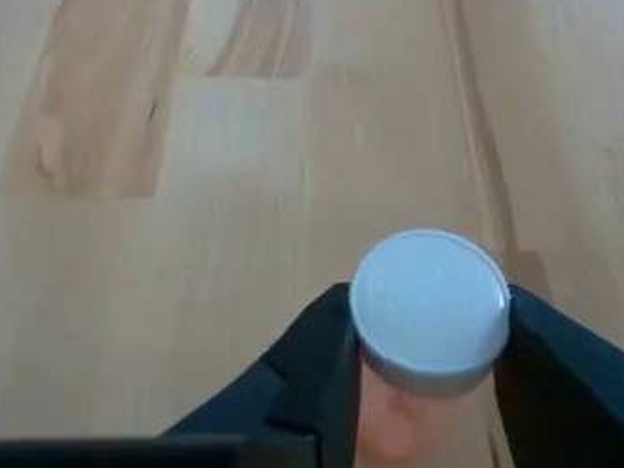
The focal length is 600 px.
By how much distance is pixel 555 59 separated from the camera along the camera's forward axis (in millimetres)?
205

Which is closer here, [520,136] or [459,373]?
[459,373]

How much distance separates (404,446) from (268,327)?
0.044 metres

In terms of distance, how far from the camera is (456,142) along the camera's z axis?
0.186 meters

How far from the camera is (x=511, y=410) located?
0.092m

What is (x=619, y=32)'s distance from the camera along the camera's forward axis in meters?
0.213

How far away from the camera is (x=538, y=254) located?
0.543 ft

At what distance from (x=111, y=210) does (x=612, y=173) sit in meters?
0.151

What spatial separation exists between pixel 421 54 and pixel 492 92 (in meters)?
0.029

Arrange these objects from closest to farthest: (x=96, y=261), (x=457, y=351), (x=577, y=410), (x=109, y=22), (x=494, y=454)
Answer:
(x=577, y=410) < (x=457, y=351) < (x=494, y=454) < (x=96, y=261) < (x=109, y=22)

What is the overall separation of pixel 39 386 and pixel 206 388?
38 mm

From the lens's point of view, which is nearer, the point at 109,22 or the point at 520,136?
the point at 520,136

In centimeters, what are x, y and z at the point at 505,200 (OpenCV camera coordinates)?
(5.8, -1.0, 17.4)

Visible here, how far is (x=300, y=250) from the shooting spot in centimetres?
16.6

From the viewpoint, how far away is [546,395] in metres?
0.077

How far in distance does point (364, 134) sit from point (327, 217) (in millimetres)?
33

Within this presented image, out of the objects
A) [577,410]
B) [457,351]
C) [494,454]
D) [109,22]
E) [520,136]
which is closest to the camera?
[577,410]

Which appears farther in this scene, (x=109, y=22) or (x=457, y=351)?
(x=109, y=22)

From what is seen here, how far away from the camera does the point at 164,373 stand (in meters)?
0.149

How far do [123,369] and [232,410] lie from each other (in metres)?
0.093

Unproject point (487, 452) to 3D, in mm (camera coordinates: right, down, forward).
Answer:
(42, 52, 139)

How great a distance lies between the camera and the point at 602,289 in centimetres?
16.0

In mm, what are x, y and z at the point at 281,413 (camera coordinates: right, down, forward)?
(-3, 19, 64)
